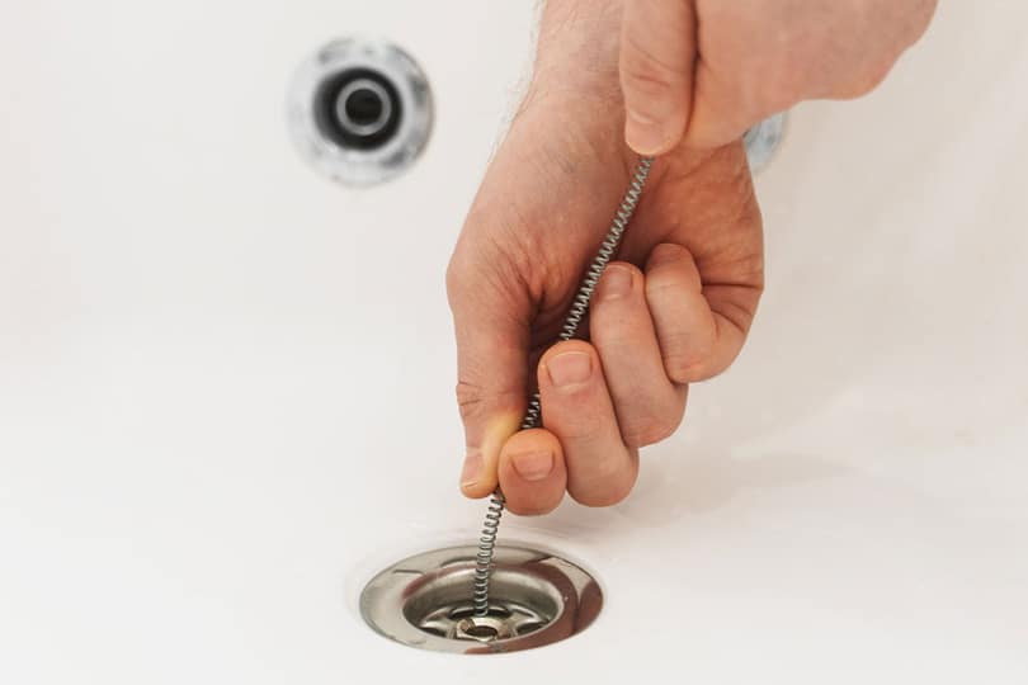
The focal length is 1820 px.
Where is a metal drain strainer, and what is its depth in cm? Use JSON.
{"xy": [449, 609], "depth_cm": 53.7}
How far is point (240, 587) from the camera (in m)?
0.505
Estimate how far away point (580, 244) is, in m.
0.592
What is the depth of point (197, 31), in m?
0.660
